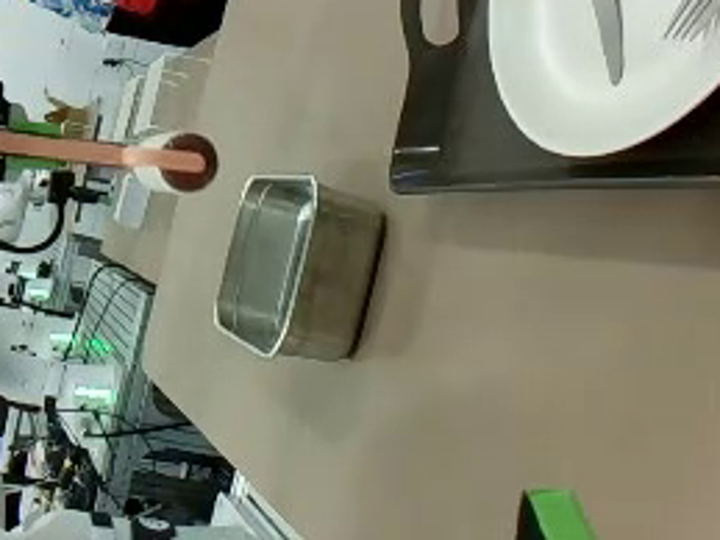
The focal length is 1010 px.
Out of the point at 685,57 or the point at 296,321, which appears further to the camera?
the point at 296,321

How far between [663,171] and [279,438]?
439mm

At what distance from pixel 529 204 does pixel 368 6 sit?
35.1 centimetres

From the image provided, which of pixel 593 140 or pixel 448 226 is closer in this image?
pixel 593 140

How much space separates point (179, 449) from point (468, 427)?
72.94 inches

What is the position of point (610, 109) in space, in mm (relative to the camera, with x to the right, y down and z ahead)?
(113, -71, 443)

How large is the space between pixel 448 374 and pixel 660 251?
17.4cm

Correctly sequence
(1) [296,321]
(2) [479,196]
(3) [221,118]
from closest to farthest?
1. (2) [479,196]
2. (1) [296,321]
3. (3) [221,118]

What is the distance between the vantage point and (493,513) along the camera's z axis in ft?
1.591

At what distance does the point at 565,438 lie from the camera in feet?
1.470

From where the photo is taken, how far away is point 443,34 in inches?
26.18

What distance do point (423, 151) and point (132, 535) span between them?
0.679 metres

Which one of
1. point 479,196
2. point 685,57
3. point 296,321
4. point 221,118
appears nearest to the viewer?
point 685,57

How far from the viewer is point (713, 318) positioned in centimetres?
38.0

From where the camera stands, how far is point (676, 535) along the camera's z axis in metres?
0.369

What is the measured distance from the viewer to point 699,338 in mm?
385

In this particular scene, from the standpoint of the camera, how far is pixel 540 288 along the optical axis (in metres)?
0.498

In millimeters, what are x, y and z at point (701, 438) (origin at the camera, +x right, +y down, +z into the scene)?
(132, 64, 370)

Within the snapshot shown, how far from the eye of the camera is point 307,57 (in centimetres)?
93.7

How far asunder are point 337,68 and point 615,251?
44.7cm

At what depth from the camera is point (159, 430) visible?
2225 mm

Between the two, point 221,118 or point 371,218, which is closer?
point 371,218

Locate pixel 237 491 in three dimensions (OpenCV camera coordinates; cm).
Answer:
(-15.4, 28.4, 126.7)
